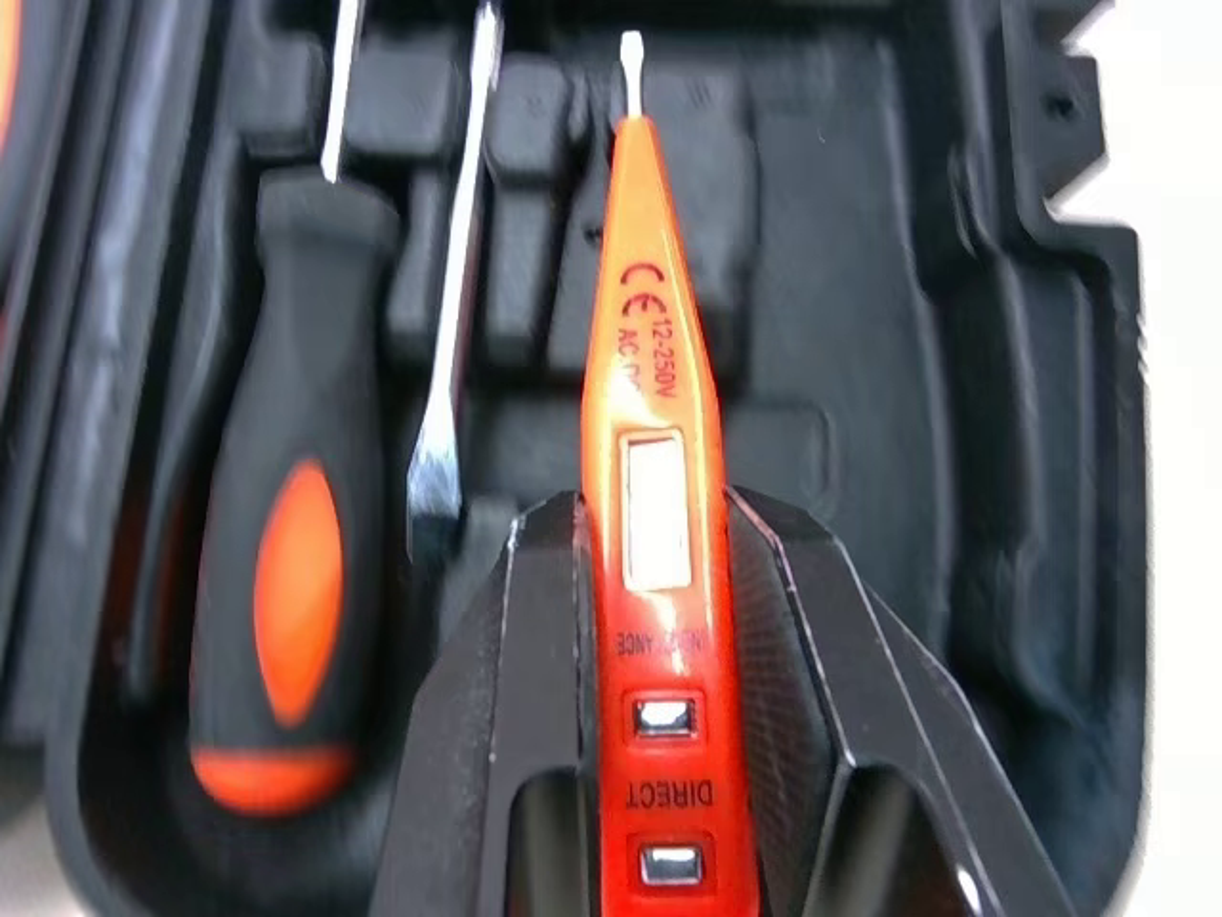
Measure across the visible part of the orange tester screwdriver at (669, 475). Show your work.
Real size ≈ 1.7 cm
Endpoints: (582, 479), (722, 473)
Size in the image = √((722 - 582)² + (479 - 473)²) = 140 px
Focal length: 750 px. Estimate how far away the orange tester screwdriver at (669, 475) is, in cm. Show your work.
Depth = focal length × real size / size in the image = 750 × 1.7 / 140 = 9.1 cm
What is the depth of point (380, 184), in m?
0.126
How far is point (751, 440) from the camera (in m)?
0.124
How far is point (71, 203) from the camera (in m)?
0.111
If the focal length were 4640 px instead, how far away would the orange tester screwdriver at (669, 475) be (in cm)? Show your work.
Depth = focal length × real size / size in the image = 4640 × 1.7 / 140 = 56.3 cm
